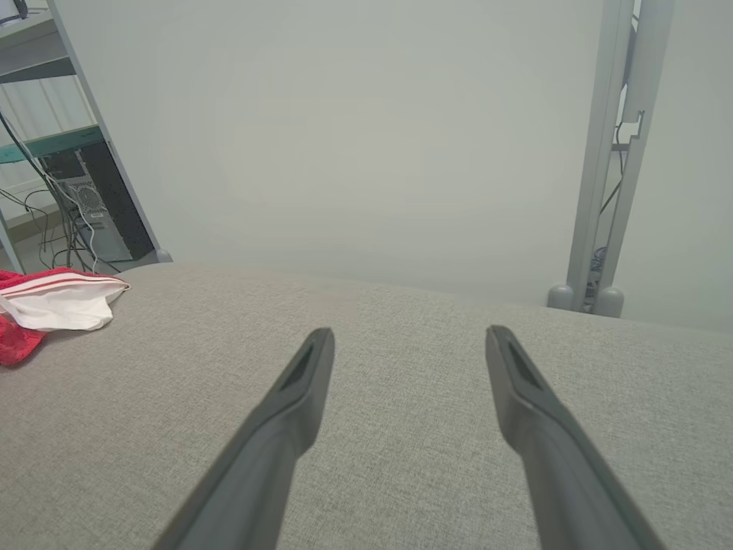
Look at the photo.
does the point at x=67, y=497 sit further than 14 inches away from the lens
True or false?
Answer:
false
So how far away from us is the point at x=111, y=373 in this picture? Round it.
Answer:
Somewhere near 34 centimetres.
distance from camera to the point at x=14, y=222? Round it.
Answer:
Around 236 centimetres.
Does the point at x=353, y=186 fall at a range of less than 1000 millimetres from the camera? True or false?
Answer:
true
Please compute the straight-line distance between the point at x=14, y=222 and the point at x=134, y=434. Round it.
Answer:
Approximately 286 centimetres.
